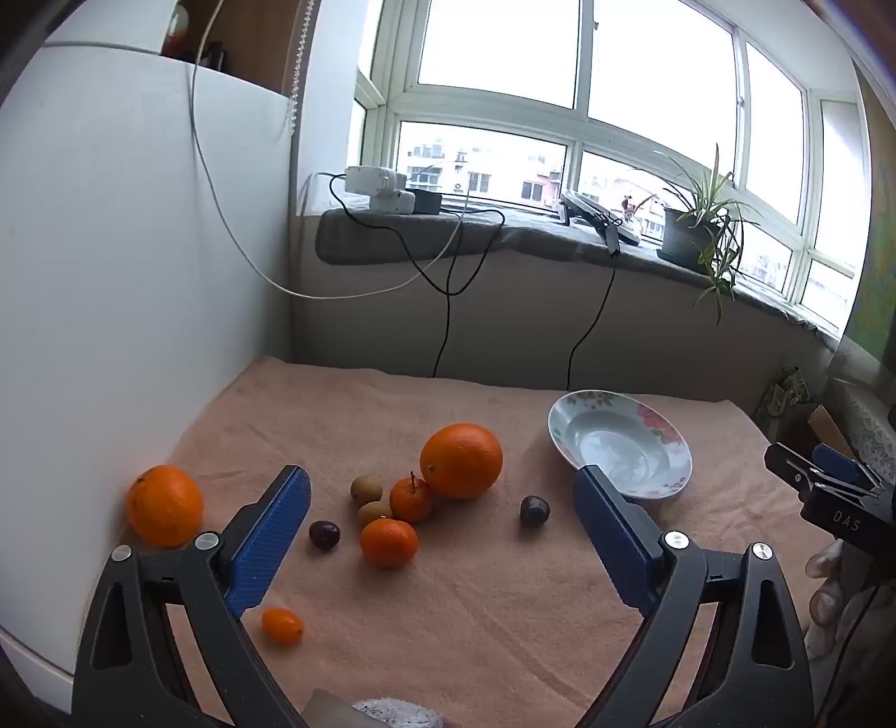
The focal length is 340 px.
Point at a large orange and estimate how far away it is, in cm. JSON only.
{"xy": [462, 461], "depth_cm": 26.2}
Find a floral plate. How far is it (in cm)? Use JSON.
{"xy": [608, 430], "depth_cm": 37.9}
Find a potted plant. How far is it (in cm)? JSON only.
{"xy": [704, 233], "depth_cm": 46.4}
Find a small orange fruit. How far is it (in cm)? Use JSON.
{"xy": [390, 542], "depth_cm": 21.3}
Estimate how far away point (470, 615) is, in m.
0.19
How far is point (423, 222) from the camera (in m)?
0.49
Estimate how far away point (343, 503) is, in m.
0.27
